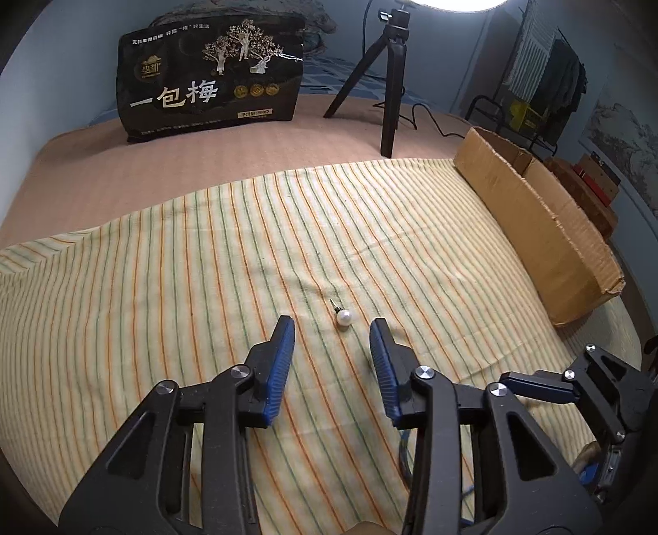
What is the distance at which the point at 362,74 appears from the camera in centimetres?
28.2

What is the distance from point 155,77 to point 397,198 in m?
0.31

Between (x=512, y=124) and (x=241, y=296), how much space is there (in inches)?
94.10

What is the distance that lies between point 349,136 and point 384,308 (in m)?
0.25

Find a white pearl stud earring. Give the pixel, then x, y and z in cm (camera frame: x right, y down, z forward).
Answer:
(344,317), at (0.8, 3.1, 13.6)

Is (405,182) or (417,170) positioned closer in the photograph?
(405,182)

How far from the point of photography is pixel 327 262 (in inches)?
6.32

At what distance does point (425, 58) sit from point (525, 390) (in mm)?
2048

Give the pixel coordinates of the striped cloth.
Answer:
(164,267)

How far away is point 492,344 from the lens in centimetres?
14.0

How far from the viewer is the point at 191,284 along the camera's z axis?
0.13m

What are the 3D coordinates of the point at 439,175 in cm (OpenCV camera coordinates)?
(13.2, -10.0, 27.3)

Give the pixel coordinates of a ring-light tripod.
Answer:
[390, 82]

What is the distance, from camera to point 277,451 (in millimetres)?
87

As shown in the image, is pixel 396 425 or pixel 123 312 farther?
pixel 123 312

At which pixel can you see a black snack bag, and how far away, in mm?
[214,78], 220 mm

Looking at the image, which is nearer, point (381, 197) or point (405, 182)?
point (381, 197)

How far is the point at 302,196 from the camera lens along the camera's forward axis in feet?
0.64

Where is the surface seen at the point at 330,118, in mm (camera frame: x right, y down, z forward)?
(2, -214, 343)

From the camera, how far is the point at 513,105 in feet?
4.63

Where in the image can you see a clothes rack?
(546, 73)

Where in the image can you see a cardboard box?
(534,231)

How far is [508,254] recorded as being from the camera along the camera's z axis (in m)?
0.20
